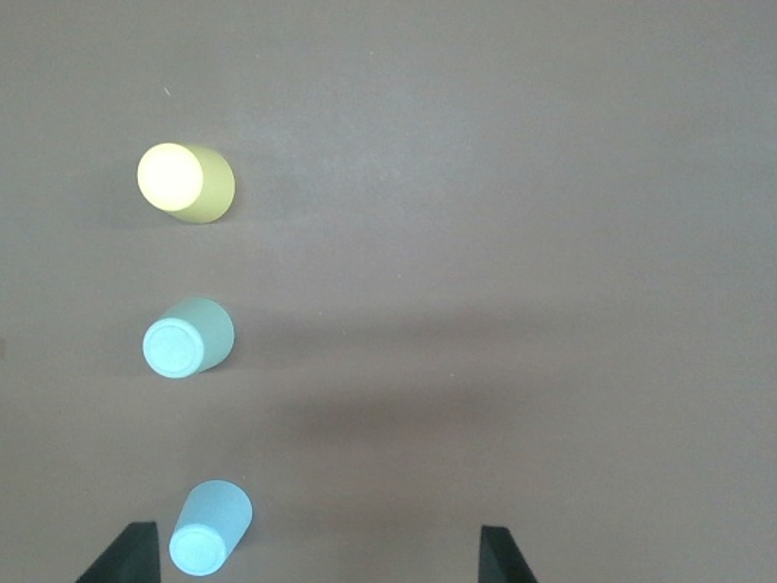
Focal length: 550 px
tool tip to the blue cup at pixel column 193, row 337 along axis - 33.8 cm
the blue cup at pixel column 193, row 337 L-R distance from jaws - 13.9 cm left
